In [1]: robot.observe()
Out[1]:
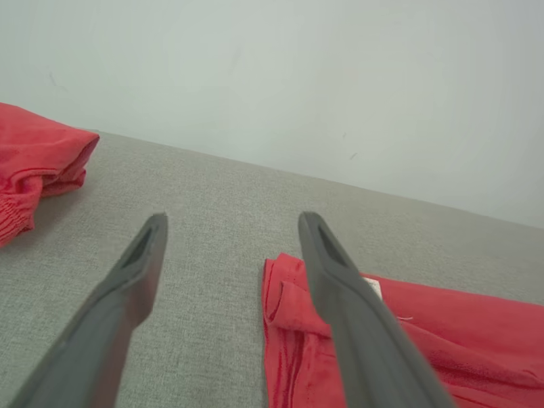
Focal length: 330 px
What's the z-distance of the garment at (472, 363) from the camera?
22.9 centimeters
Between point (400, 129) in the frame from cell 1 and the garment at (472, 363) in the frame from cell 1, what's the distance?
49.2 centimeters
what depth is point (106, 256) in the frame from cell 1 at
23.4 centimeters
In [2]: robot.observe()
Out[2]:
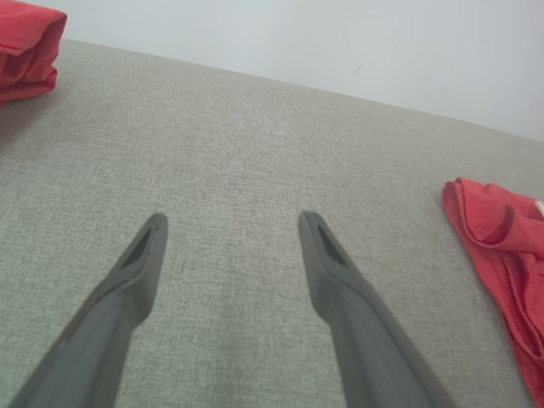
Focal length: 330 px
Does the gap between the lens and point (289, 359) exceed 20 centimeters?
no
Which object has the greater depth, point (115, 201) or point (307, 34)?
point (307, 34)
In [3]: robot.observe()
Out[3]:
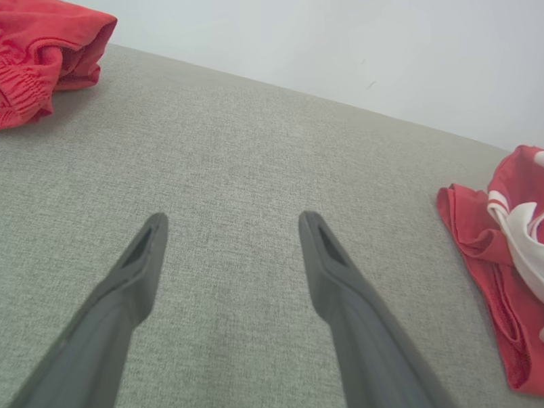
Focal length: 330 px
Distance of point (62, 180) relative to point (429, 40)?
63.1 centimeters
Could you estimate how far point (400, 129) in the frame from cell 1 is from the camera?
64.3 centimeters
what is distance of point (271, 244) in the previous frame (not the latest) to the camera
19.2 centimeters
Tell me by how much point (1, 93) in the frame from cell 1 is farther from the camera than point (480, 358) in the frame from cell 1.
30.1 centimeters
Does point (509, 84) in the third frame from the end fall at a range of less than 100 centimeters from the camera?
yes
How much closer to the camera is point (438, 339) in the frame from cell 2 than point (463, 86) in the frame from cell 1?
43.3 centimeters
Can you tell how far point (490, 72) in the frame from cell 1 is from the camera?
61.0 centimeters
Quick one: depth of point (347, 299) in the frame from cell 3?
7.5 centimeters
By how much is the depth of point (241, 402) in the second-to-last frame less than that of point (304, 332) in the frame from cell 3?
4.0 centimeters
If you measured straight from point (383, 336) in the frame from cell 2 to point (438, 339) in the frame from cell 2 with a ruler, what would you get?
14.3 centimeters
